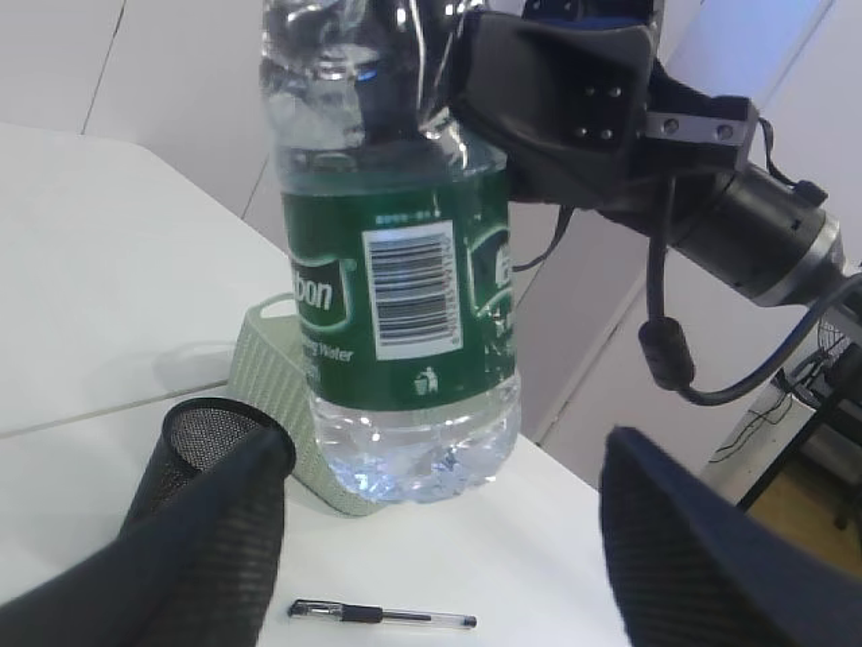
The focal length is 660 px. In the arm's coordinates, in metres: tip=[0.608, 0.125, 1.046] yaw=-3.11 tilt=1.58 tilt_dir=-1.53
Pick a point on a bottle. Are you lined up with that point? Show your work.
Bottle: pixel (398, 283)
Where the gripper would land if it went straight down: below the image
Offset right in the image ≈ -0.018 m
Offset up in the image ≈ 0.055 m
Image right, in the arm's axes = (cos(yaw), sin(yaw)) = (cos(-3.11), sin(-3.11)) = (-1.000, -0.032)
Image up, in the arm's axes = (-sin(yaw), cos(yaw)) = (0.032, -1.000)
Move = offset right × image right + offset up × image up = -0.018 × (-1.000, -0.032) + 0.055 × (0.032, -1.000) = (0.020, -0.054) m
Target = tip + move = (0.608, 0.125) + (0.020, -0.054) = (0.628, 0.071) m
Length of the move = √(0.020² + (-0.054)²) = 0.058 m
Lined up (within 0.02 m)? 0.058 ≥ 0.02, so no
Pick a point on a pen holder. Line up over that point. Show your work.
Pen holder: pixel (202, 430)
Where the gripper would land if it went straight down: below the image
Offset right in the image ≈ -0.061 m
Offset up in the image ≈ 0.258 m
Image right, in the arm's axes = (cos(yaw), sin(yaw)) = (cos(-3.11), sin(-3.11)) = (-1.000, -0.032)
Image up, in the arm's axes = (-sin(yaw), cos(yaw)) = (0.032, -1.000)
Move = offset right × image right + offset up × image up = -0.061 × (-1.000, -0.032) + 0.258 × (0.032, -1.000) = (0.069, -0.256) m
Target = tip + move = (0.608, 0.125) + (0.069, -0.256) = (0.677, -0.131) m
Length of the move = √(0.069² + (-0.256)²) = 0.265 m
Lined up to begin with (within 0.02 m)? 0.265 ≥ 0.02, so no
